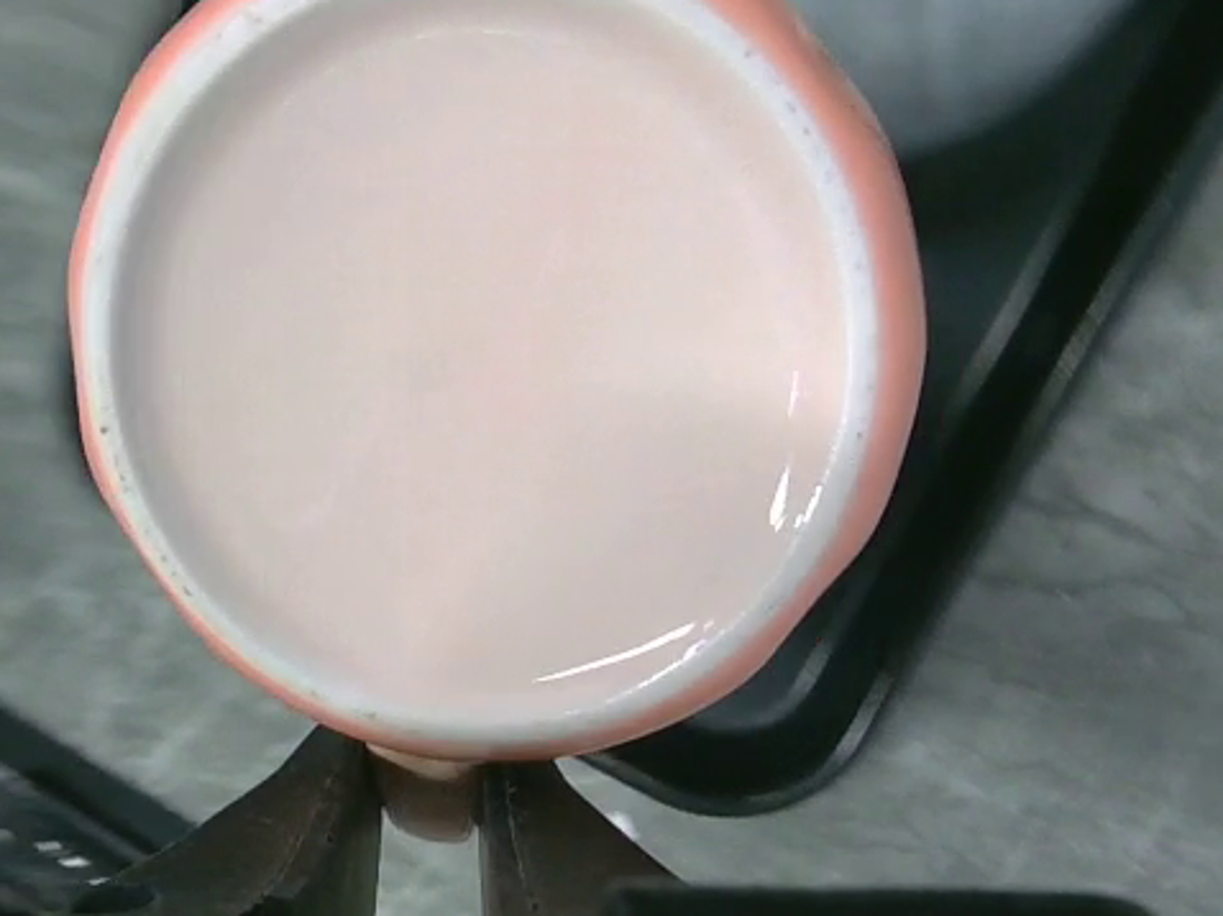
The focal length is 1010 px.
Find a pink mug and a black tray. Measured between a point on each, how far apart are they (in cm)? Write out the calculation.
Pink mug: pixel (495, 303), depth ≈ 8.4 cm
Black tray: pixel (1042, 213), depth ≈ 22.4 cm
Difference across the image ≈ 14.1 cm
Depth difference = 22.4 - 8.4 = 14.0 cm
Total distance = √(difference across the image² + depth difference²) = √(14.1² + 14.0²) = 19.9 cm
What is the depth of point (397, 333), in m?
0.085
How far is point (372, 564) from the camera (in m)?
0.092
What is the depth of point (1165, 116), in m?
0.205
